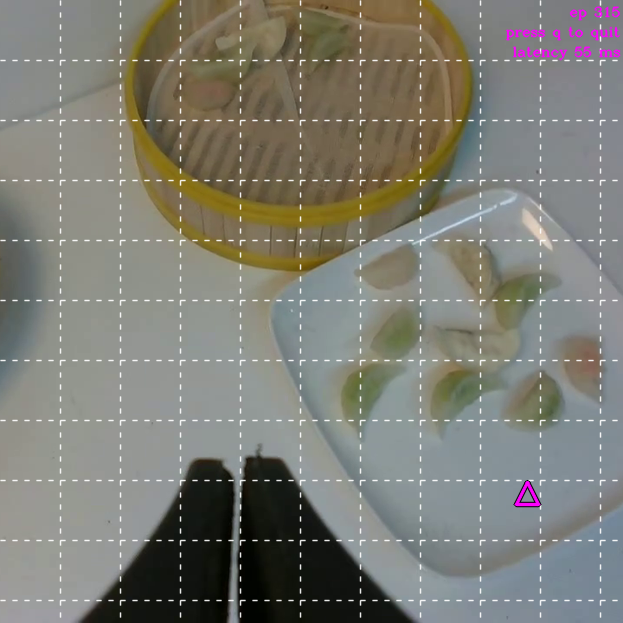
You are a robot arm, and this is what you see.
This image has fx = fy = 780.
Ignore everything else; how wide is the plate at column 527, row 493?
about 22.9 centimetres

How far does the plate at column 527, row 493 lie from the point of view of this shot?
about 48.6 centimetres

